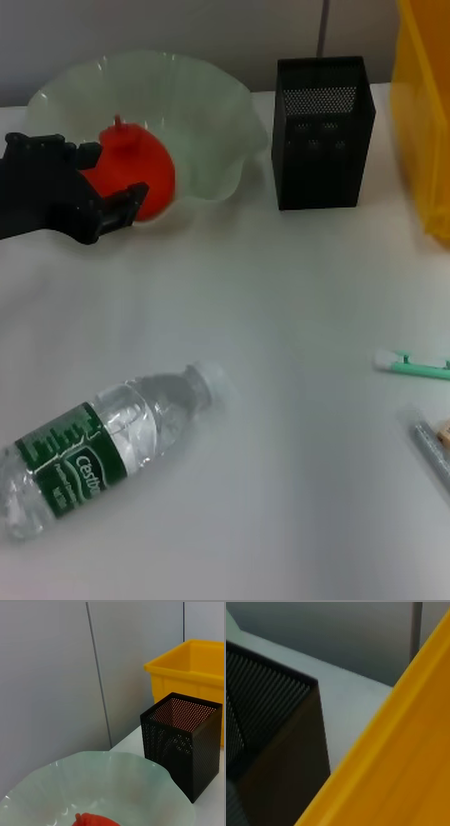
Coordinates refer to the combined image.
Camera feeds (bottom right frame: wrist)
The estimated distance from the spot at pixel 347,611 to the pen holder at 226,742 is 153 mm.
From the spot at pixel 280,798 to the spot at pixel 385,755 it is 73 mm.
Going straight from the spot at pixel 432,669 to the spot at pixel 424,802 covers 113 mm.
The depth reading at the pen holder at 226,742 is 378 mm.
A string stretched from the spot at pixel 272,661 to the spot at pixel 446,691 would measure 103 mm.
